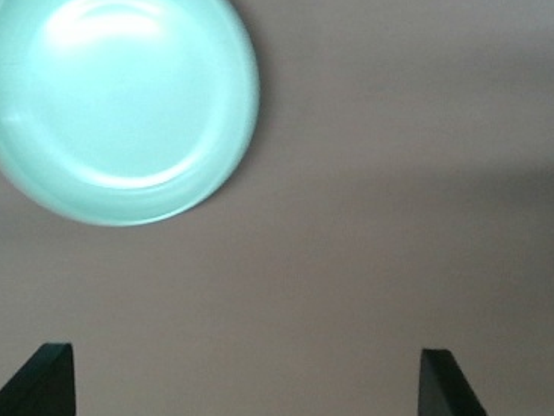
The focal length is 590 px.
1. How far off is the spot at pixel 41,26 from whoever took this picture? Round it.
41 cm.
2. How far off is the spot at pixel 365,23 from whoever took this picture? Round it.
41 cm.
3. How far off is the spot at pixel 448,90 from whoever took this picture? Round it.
42 cm.
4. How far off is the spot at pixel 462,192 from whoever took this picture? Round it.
45 cm.
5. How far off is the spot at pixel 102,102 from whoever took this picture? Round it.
43 cm.
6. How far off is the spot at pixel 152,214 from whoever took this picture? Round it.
44 cm.
